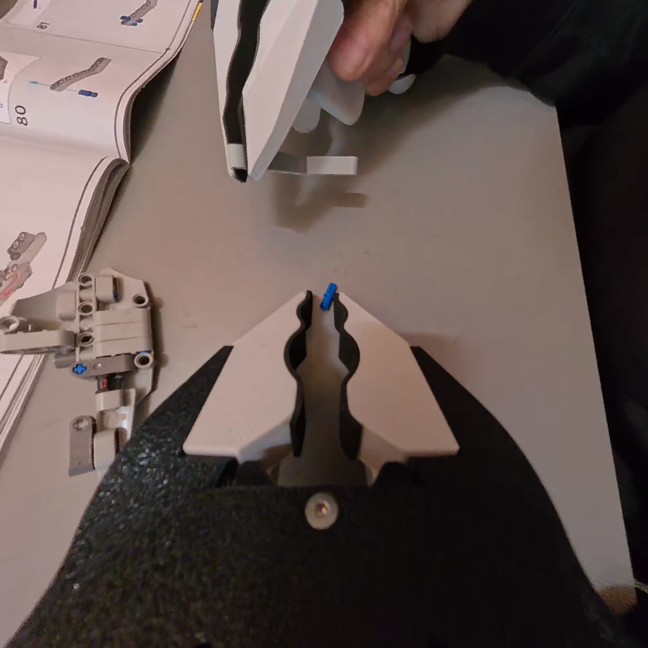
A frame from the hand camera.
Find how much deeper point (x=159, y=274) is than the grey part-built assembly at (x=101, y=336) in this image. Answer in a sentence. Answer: Depth difference is 0.026 m.
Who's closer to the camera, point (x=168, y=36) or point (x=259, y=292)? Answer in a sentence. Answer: Point (x=259, y=292) is closest.
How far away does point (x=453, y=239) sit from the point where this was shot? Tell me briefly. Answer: 0.167 m, roughly.
